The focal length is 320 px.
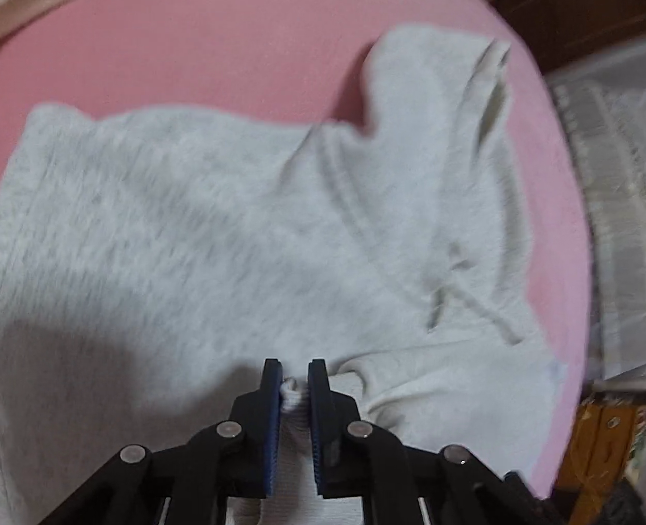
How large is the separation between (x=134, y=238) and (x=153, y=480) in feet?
0.322

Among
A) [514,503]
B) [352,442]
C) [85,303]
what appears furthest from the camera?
[85,303]

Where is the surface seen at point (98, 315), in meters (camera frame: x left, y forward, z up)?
(0.094, 0.108, -0.020)

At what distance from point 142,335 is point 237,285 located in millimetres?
47

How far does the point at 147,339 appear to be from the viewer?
0.380 ft

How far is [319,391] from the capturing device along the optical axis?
0.096 m

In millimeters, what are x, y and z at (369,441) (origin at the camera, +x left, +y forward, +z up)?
(-13, 72, -46)

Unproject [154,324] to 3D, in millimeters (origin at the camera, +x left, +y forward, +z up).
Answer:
(70, 118, -25)

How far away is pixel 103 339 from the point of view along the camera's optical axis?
0.107 m

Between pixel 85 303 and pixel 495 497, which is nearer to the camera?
pixel 495 497

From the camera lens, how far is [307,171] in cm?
15.6

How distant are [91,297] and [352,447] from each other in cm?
11.6

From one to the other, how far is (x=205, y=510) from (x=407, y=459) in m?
0.049

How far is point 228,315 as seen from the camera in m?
0.132

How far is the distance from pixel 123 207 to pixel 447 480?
15.3 centimetres

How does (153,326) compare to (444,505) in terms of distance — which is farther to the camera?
(153,326)

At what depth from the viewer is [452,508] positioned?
5.1 cm

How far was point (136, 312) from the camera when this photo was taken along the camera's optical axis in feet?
0.377

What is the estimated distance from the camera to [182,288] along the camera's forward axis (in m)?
0.125

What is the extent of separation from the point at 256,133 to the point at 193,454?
0.147 m

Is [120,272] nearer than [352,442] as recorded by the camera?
No

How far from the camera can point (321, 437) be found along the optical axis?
0.076m

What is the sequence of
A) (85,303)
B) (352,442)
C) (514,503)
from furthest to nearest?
(85,303) > (352,442) > (514,503)
